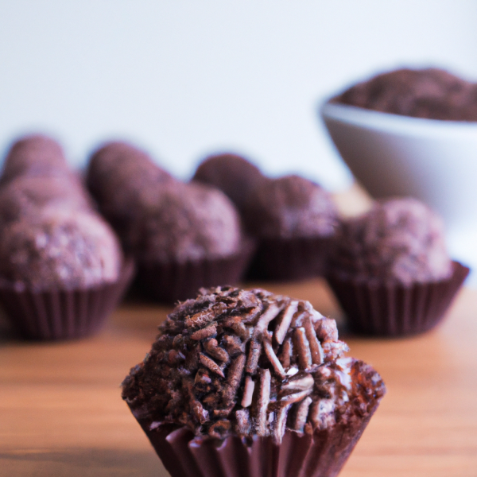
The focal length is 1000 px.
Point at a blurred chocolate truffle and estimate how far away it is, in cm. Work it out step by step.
Location: (393, 244)
Endpoints: (337, 247), (444, 241)
Span in pixels = √((444 - 337)² + (247 - 241)²) = 107 px
Physical span ≈ 2.9 cm
Distance = focal length × physical span / span in pixels = 1000 × 2.9 / 107 = 27.1 cm
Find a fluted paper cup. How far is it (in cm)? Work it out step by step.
Location: (397, 303)
Endpoints: (343, 308), (452, 298)
Span in pixels = √((452 - 343)² + (308 - 298)²) = 109 px
Physical span ≈ 3.0 cm
Distance = focal length × physical span / span in pixels = 1000 × 3.0 / 109 = 27.5 cm
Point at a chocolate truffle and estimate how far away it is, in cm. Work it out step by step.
Location: (251, 372)
Endpoints: (134, 367), (382, 381)
Span in pixels = √((382 - 134)² + (381 - 367)²) = 248 px
Physical span ≈ 4.6 cm
Distance = focal length × physical span / span in pixels = 1000 × 4.6 / 248 = 18.5 cm
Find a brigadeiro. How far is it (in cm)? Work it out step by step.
Location: (393, 269)
Endpoints: (393, 335), (395, 198)
Span in pixels = √((395 - 393)² + (335 - 198)²) = 137 px
Physical span ≈ 3.7 cm
Distance = focal length × physical span / span in pixels = 1000 × 3.7 / 137 = 27.0 cm
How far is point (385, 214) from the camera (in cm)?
27.1
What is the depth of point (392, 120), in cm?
31.9
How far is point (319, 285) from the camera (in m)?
0.324
